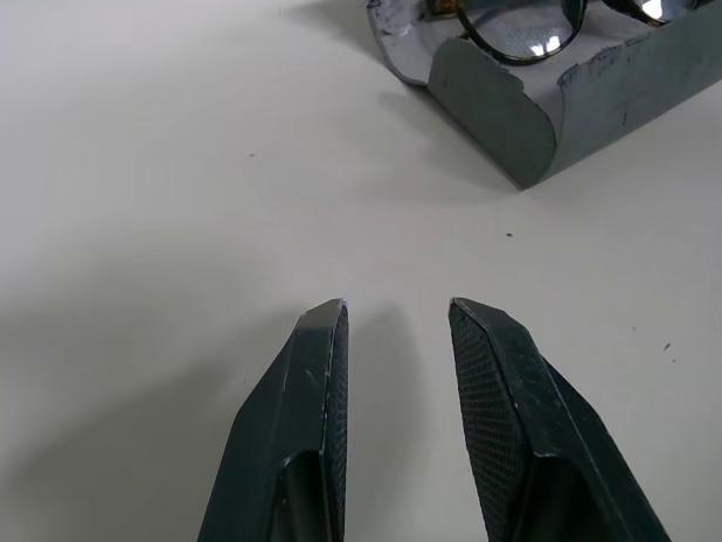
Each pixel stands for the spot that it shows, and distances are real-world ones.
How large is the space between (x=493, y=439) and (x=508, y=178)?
0.359 feet

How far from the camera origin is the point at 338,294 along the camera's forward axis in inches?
4.92

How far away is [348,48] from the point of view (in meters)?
0.190

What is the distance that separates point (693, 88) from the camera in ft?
0.543

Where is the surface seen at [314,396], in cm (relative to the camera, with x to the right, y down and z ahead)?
(-0.7, 1.8, 6.6)

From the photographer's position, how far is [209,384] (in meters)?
0.108

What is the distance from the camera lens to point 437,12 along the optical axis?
0.185 metres

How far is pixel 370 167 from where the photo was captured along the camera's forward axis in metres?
0.158

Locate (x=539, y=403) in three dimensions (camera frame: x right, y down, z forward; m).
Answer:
(0.025, 0.019, 0.064)

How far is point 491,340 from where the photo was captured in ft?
0.245

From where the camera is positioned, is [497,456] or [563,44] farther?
[563,44]

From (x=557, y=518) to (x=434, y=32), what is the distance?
178 mm

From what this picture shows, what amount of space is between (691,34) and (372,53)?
0.364ft

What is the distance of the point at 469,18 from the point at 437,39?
0.048 feet

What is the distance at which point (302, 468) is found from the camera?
0.060m

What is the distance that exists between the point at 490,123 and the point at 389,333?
8.2 cm

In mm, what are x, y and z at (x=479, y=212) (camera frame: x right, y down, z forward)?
(39, -19, 151)

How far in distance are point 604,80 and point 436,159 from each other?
0.056 meters

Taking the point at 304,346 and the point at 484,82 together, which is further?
the point at 484,82

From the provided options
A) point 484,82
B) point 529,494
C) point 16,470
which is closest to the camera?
point 529,494

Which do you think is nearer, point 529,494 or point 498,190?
point 529,494

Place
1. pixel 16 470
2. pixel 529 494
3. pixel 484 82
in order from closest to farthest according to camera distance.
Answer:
1. pixel 529 494
2. pixel 16 470
3. pixel 484 82

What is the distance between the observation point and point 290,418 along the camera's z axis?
6.3 centimetres
